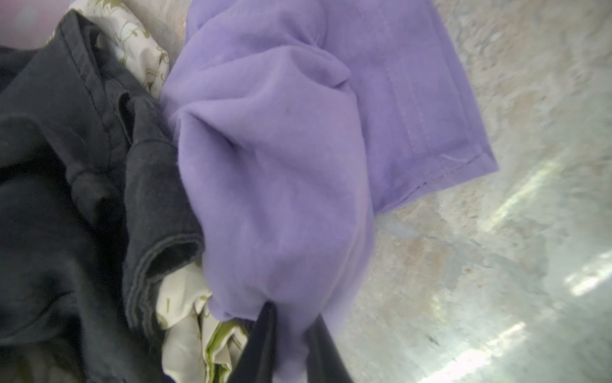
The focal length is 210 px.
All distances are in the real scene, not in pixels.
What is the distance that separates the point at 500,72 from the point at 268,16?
10.1 cm

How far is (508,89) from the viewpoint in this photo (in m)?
0.09

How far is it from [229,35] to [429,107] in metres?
0.10

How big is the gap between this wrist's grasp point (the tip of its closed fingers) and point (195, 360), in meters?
0.05

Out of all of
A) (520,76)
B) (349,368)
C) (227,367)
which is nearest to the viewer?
(520,76)

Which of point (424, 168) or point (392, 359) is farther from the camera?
point (392, 359)

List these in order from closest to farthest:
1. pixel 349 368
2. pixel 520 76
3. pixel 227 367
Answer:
pixel 520 76 → pixel 227 367 → pixel 349 368

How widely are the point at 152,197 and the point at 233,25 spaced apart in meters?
0.09

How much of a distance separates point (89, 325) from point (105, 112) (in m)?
0.11

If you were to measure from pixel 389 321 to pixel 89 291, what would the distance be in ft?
0.48

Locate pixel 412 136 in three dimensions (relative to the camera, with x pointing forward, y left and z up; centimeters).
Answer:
(10.2, -5.8, 2.4)

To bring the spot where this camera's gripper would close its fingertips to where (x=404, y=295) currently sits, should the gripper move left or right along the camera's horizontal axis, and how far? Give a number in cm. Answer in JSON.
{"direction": "right", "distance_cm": 6.4}

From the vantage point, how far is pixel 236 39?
105mm

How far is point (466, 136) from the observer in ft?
0.30

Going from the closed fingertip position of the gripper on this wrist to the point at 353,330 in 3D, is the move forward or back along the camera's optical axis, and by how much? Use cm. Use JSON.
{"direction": "forward", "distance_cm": 4.2}

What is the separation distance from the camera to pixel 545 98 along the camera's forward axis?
0.269 feet

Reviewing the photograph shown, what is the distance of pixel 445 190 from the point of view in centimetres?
10.2

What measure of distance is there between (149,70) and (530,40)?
0.701 ft

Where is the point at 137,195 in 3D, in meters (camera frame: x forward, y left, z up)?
(0.081, 0.058, -0.002)

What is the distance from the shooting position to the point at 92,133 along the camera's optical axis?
0.13 metres

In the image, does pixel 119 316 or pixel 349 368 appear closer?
pixel 119 316

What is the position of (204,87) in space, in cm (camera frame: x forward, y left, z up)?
(10.3, 4.1, 4.6)

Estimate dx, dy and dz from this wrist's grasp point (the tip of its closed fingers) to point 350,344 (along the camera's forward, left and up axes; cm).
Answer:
(4.4, -4.0, -4.2)

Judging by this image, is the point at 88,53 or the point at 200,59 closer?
the point at 200,59

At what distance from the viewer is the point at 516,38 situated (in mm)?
84

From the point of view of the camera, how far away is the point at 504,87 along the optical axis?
0.286 ft

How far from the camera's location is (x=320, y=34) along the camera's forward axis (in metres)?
0.10
